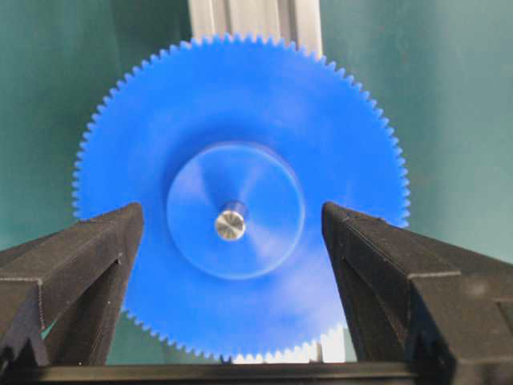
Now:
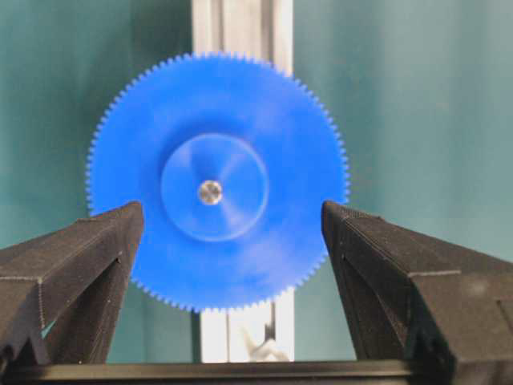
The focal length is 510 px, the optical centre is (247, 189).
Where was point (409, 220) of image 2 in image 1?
[480, 222]
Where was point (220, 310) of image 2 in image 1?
[254, 356]
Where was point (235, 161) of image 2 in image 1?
[259, 177]
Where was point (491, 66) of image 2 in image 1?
out of view
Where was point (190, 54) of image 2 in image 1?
[191, 36]
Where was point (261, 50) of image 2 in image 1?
[280, 20]
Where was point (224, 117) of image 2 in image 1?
[241, 119]
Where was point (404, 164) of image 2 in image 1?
[471, 154]
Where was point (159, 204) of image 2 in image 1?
[167, 235]
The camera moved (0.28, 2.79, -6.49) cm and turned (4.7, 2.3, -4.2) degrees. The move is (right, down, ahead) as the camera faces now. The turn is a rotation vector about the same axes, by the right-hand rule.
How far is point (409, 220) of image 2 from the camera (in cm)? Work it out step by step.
Match in image 1: (480, 222)
Lens distortion: small
With the camera's turn undone = (480, 222) rotated by (-4.7, -2.3, 4.2) degrees = (453, 280)
Disparity in y = 280 - 220 = 60 px
Pixels from centre = 280 - 189 = 91 px
Depth = (focal length * move down - pixels from centre * move ahead) / disparity = (510 * 2.79 - 91 * (-6.49)) / 60 = (1422.9 - (-590.59)) / 60 = 2013.49 / 60 = 33.6 cm
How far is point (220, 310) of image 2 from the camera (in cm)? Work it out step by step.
Match in image 1: (254, 356)
Lens distortion: small
With the camera's turn undone = (254, 356) rotated by (-4.7, -2.3, 4.2) degrees = (219, 403)
Disparity in y = 403 - 310 = 93 px
Pixels from centre = 403 - 189 = 214 px
Depth = (focal length * move down - pixels from centre * move ahead) / disparity = (510 * 2.79 - 214 * (-6.49)) / 93 = (1422.9 - (-1388.86)) / 93 = 2811.76 / 93 = 30.2 cm
